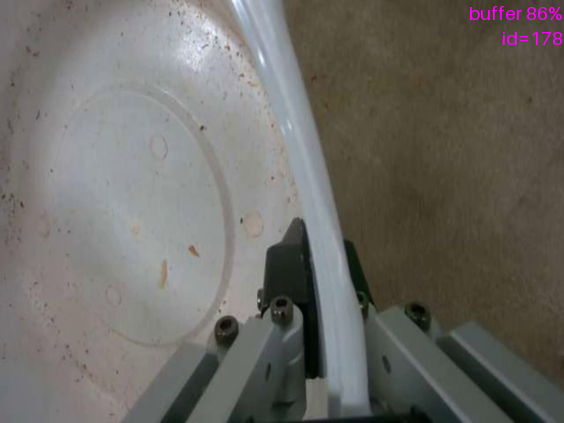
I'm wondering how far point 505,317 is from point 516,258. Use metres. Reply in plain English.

Roughly 0.102 m.

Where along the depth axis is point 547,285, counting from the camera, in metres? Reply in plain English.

Estimated at 0.597 m.

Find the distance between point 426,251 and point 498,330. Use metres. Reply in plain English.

It's about 0.195 m.

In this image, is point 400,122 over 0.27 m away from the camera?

Yes

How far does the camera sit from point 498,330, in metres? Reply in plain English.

0.633 m.

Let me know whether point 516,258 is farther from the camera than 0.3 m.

Yes

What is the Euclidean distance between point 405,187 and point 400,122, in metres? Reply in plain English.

Roughly 0.114 m in a straight line.

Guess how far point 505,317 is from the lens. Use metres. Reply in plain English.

The camera is 0.628 m from point 505,317.

